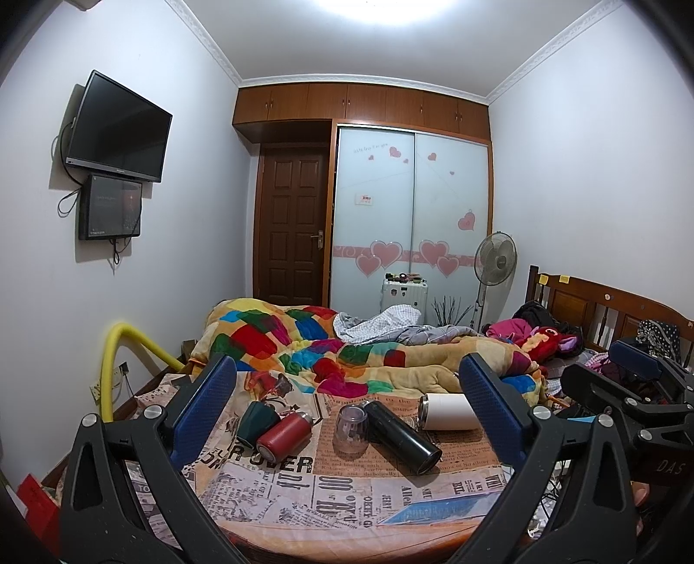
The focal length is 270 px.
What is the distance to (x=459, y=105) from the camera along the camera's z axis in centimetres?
207.7

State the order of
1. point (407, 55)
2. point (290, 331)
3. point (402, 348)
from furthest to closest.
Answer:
1. point (407, 55)
2. point (290, 331)
3. point (402, 348)

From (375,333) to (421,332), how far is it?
23.8 centimetres

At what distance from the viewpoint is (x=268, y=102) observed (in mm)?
2090

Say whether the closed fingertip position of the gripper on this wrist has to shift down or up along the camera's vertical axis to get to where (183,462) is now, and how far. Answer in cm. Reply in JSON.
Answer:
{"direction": "down", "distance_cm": 2.4}

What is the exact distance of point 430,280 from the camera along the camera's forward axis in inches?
93.40

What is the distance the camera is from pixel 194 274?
73.31 inches

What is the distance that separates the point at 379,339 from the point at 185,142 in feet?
5.98

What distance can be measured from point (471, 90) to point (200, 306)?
3.21 meters

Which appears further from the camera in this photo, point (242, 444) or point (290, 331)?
point (290, 331)

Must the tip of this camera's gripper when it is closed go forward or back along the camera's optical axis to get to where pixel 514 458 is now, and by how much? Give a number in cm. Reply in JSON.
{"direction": "back", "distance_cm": 7.4}

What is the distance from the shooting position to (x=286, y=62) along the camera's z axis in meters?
1.75

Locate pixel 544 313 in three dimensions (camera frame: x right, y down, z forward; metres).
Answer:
(1.150, 0.194, 1.238)

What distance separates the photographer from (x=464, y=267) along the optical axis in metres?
2.34

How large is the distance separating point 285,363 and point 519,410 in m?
0.96

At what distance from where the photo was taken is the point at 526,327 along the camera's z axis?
129.8 centimetres

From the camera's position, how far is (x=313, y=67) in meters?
1.85

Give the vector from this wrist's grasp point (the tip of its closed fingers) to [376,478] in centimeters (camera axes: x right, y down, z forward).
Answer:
(5.2, 32.1, 24.8)

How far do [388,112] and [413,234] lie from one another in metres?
1.19

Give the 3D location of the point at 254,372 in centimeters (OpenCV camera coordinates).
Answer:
(-28.8, 28.8, 76.1)

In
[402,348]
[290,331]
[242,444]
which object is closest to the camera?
[242,444]

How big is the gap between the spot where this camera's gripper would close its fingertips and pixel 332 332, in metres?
1.16

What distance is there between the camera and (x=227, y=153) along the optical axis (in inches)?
86.03

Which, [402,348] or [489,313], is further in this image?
[489,313]

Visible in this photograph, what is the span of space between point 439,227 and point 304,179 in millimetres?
1567

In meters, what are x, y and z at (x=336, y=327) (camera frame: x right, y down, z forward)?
(-0.053, 0.228, 1.271)

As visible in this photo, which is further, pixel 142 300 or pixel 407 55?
pixel 407 55
